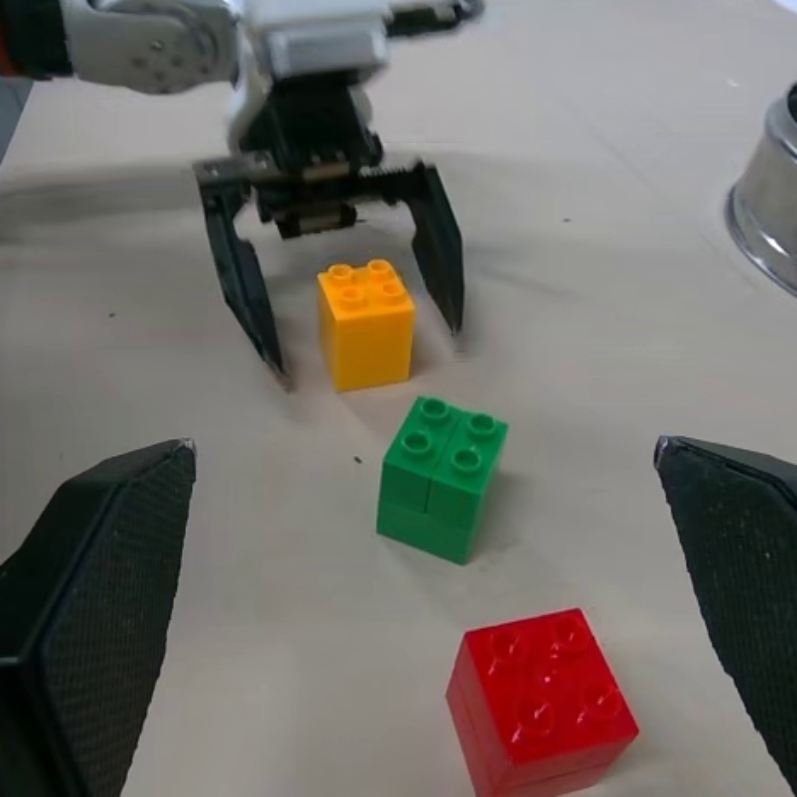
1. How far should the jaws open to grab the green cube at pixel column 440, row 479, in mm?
30 mm
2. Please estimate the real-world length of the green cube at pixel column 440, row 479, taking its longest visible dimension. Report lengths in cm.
4.6 cm
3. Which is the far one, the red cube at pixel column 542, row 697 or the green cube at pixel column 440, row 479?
the green cube
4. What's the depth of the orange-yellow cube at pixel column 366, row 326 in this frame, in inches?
9.7 in
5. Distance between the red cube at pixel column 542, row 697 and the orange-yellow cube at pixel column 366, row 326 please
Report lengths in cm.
13.8 cm
